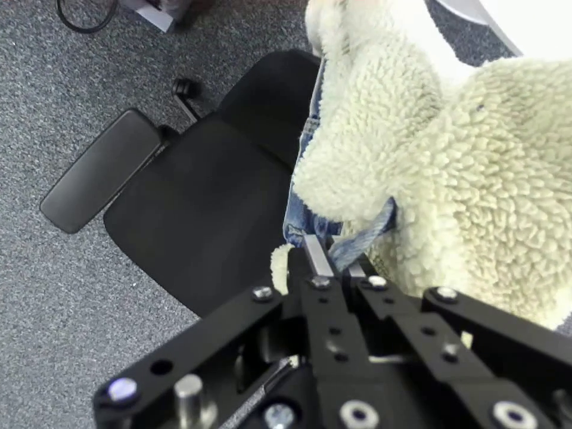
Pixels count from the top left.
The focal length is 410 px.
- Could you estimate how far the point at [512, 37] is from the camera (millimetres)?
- 635 mm.
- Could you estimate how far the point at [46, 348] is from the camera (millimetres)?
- 1551 mm.
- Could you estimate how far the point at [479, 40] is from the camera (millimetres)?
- 1328 mm.
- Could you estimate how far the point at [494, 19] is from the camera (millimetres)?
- 625 mm.
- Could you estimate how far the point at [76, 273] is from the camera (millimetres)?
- 1460 mm.
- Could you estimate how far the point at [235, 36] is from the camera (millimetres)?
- 1254 mm.
